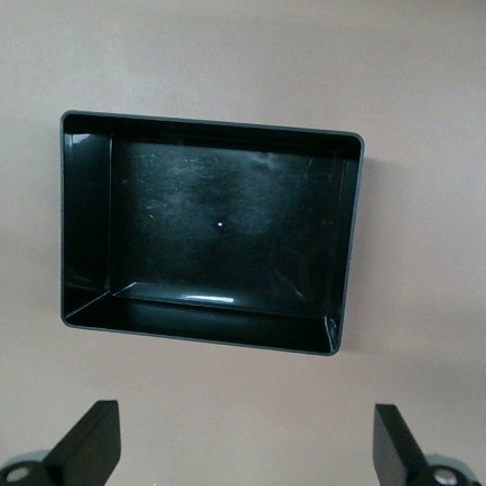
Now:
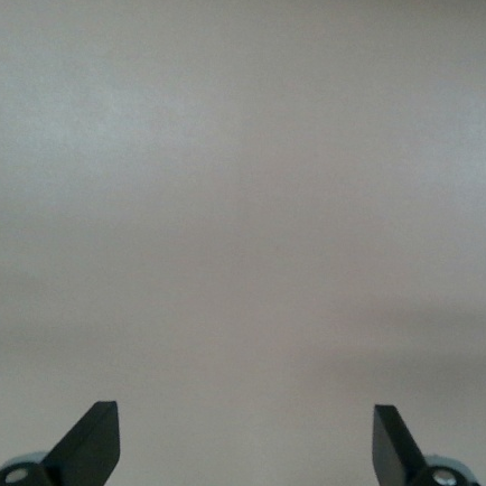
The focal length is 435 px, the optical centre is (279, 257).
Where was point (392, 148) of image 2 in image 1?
[411, 152]
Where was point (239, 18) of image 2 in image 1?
[262, 5]
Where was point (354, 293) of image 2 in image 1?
[357, 300]
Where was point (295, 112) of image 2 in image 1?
[312, 107]
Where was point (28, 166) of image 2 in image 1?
[42, 142]
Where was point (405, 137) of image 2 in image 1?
[426, 141]
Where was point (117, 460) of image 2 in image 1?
on the gripper
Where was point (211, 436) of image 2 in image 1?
[200, 426]
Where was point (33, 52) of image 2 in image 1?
[53, 27]
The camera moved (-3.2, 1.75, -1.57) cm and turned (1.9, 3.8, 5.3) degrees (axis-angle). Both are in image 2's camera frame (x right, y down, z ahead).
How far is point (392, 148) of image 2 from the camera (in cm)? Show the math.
In image 1: (411, 152)
Lens distortion: small
With the camera's turn undone = (411, 152) rotated by (-1.9, -3.8, -5.3) degrees = (370, 159)
Disparity in x = 370 - 392 = -22 px
Pixels from centre = 370 - 279 = 91 px
Depth = (focal length × move right - pixels from centre × move ahead) / disparity = (435 × (-3.2) - 91 × (-1.57)) / (-22) = (-1392 - (-142.87)) / (-22) = -1249.13 / (-22) = 56.8 cm
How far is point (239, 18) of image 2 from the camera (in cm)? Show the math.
In image 1: (262, 5)
Lens distortion: small
With the camera's turn undone = (262, 5) rotated by (-1.9, -3.8, -5.3) degrees = (211, 26)
Disparity in x = 211 - 239 = -28 px
Pixels from centre = 211 - 279 = -68 px
Depth = (focal length × move right - pixels from centre × move ahead) / disparity = (435 × (-3.2) - (-68) × (-1.57)) / (-28) = (-1392 - 106.76) / (-28) = -1498.76 / (-28) = 53.5 cm
